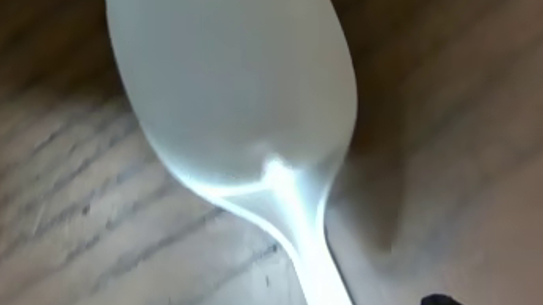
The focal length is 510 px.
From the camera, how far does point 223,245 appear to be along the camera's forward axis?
0.343 ft

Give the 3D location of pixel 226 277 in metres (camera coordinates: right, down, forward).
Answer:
(-0.010, 0.026, 0.108)

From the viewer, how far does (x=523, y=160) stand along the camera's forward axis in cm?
10.6

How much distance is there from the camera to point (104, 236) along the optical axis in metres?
0.10

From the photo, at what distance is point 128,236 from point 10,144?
0.03 m

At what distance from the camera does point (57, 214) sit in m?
0.10

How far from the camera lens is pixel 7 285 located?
0.10 m

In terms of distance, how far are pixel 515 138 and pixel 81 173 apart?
0.267 ft

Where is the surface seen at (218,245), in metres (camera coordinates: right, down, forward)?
(-0.011, 0.019, 0.104)

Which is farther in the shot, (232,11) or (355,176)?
(355,176)

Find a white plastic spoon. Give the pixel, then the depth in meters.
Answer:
(228,65), 0.084 meters

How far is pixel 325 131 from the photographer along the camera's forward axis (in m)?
0.09

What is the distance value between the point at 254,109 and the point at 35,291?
61 mm

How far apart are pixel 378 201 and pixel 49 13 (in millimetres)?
70

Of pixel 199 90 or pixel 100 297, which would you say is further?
pixel 100 297

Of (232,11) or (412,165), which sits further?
(412,165)

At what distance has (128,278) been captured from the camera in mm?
105

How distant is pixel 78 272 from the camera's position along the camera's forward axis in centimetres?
10.2
